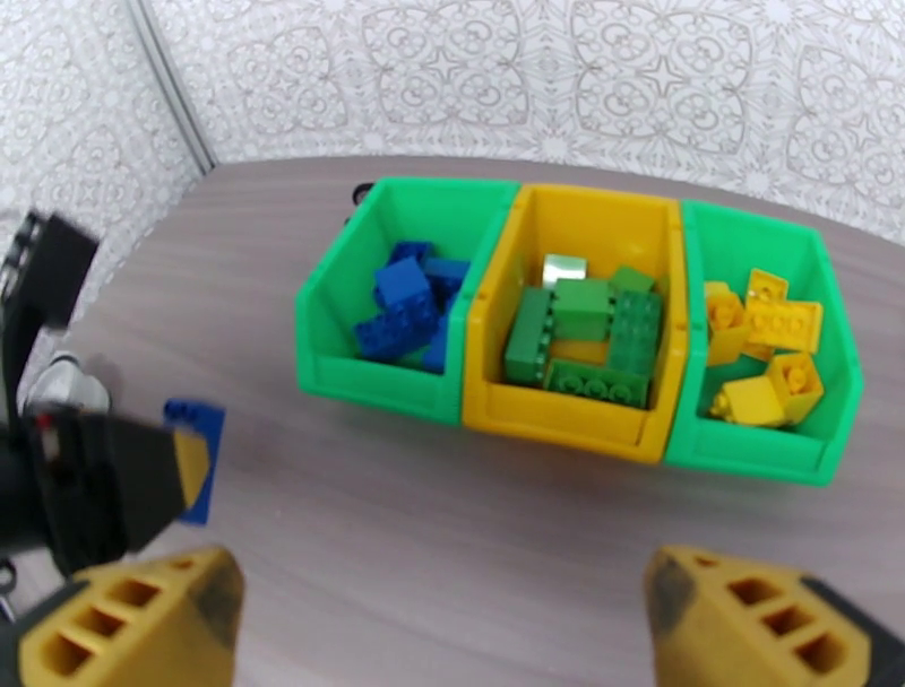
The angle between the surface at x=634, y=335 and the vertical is 77°.
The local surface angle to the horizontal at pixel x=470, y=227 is 85°.
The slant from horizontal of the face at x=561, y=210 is 87°.
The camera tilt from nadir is 39°.
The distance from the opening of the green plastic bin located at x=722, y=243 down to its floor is 0.077 metres.
